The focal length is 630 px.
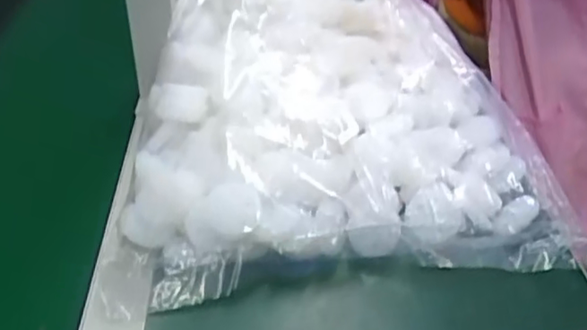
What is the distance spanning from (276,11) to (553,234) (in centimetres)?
29.5

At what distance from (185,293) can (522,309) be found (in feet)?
0.76

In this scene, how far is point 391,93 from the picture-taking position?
0.52 metres

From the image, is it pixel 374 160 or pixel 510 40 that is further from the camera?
pixel 510 40

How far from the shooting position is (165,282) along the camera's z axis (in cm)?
40.8

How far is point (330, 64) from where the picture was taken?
0.53 meters

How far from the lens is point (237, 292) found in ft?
1.36

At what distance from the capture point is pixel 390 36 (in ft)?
1.84

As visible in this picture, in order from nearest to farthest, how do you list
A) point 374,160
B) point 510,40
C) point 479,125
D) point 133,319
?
point 133,319 → point 374,160 → point 479,125 → point 510,40

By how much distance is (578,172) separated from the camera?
91.6cm

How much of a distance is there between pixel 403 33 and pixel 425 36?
2.4 centimetres

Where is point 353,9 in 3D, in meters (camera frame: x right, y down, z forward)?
(0.057, -0.147, 0.589)

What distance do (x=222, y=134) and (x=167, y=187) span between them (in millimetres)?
55

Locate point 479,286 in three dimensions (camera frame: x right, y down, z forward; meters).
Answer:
(0.128, 0.084, 0.429)

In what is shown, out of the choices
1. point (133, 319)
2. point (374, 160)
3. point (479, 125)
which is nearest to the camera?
point (133, 319)

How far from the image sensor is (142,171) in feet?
1.47

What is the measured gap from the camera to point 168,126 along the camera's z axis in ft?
1.56

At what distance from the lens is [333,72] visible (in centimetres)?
52.4

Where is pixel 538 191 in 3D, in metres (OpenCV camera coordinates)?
(0.182, 0.020, 0.459)

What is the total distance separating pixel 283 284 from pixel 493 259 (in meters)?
0.14

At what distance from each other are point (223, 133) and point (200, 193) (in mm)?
48

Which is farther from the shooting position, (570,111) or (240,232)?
(570,111)

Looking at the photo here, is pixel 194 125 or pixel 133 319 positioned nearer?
pixel 133 319
